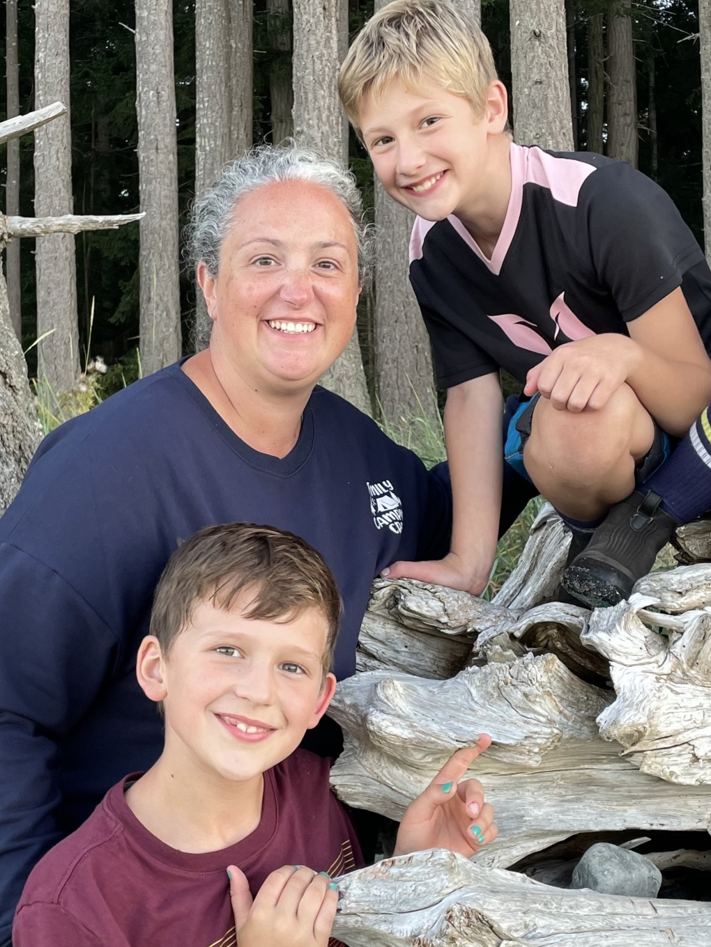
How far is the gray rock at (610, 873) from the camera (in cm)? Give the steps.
Edge pixels: (574, 867), (661, 883)
True size ≈ 16.4 cm
Size in the image = √((661 − 574)² + (883 − 867)²) = 88 px
Focal length ≈ 1250 px
Depth = focal length × true size ÷ size in the image = 1250 × 16.4 ÷ 88 = 233.0 cm
